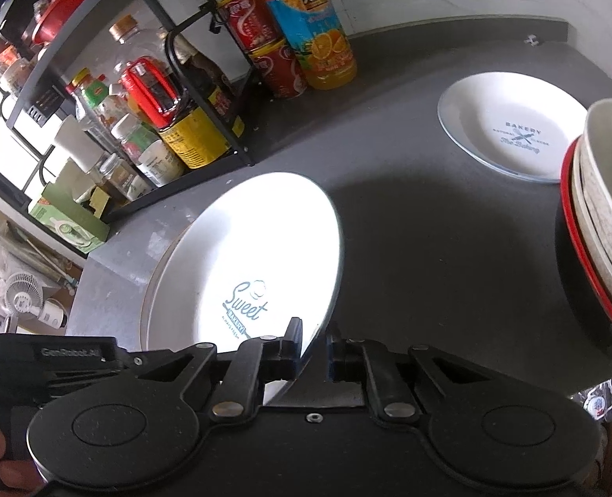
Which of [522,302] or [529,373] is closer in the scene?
[529,373]

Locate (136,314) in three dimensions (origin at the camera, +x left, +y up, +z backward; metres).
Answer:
(0.212, -0.080, -0.311)

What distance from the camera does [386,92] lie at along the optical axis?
0.329 m

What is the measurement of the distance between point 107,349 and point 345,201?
8.83 inches

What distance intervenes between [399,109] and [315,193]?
20.7 centimetres

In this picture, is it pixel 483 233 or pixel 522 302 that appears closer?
pixel 522 302

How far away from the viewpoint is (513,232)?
7.17 inches

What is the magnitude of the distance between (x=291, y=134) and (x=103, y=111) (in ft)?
0.973

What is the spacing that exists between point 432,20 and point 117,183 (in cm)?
56.4

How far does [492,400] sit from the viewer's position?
51 millimetres

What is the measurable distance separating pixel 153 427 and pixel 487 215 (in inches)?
9.51

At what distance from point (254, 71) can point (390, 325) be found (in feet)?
1.343

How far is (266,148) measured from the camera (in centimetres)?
36.1

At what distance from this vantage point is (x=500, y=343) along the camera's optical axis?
0.152 meters

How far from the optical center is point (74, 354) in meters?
0.114

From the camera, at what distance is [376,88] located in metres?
0.340

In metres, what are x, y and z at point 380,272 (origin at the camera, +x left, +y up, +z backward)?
(-0.056, -0.018, -0.215)

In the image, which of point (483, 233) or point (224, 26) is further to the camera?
point (224, 26)

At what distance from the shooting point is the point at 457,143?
0.205 metres

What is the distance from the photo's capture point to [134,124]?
33.3 centimetres

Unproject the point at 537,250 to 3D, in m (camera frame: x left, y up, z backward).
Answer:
(-0.173, -0.001, -0.167)

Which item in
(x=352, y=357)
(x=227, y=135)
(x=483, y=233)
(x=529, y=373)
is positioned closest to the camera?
(x=352, y=357)

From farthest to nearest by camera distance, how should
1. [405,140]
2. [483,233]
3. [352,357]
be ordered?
[405,140], [483,233], [352,357]
